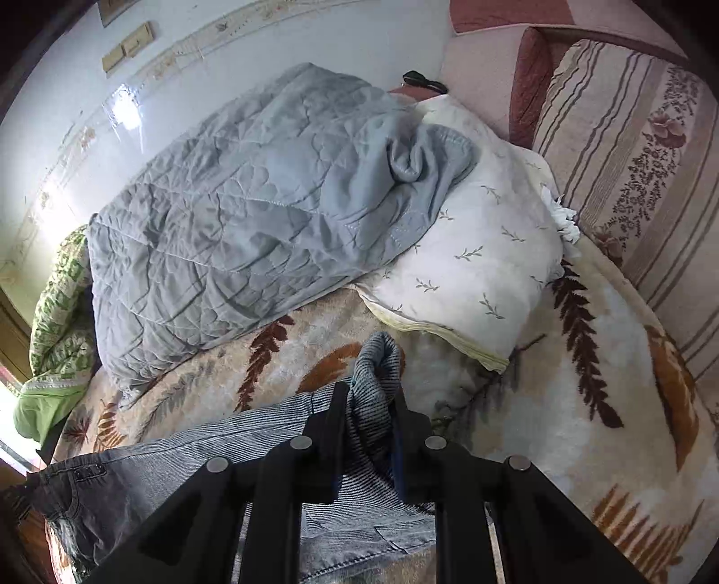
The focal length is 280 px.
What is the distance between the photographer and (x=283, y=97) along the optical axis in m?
0.282

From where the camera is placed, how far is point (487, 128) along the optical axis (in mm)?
291

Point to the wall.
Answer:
(225, 59)

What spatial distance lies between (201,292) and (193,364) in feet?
0.427

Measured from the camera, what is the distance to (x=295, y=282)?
298 mm

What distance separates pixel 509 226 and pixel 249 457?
28.5cm

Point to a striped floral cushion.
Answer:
(629,148)

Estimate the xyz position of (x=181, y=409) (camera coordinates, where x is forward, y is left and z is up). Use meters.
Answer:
(0.304, 0.252, -0.128)

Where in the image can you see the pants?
(202,449)

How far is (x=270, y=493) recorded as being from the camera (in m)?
0.056

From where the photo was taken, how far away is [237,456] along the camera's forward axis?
0.472 feet

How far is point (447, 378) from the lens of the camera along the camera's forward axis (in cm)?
23.4

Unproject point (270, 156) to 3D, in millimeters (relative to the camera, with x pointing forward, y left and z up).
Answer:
(261, 107, 182)

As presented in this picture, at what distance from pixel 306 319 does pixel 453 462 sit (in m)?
0.287

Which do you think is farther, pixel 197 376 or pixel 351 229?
pixel 197 376

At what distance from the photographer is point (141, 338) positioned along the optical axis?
0.290 m

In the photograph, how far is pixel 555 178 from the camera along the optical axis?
0.303m

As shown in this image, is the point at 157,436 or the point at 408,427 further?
the point at 157,436

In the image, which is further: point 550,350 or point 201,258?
point 201,258

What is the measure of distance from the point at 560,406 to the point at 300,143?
1.171ft

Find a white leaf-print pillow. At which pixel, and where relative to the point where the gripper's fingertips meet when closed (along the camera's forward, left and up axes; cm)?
[472,270], offset (10.1, -9.5, 7.8)
